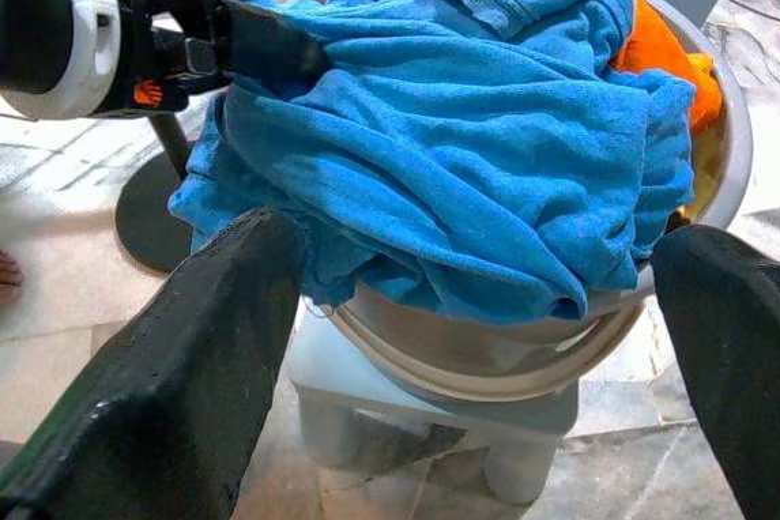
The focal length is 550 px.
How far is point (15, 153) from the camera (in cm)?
104.3
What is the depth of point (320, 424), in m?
0.762
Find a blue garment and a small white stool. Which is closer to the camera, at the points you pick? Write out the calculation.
Blue garment: at (470, 169), depth: about 23.7 cm
Small white stool: at (336, 381), depth: about 55.2 cm
Compare the depths: 23.7 < 55.2
Closer: blue garment
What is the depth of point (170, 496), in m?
0.062
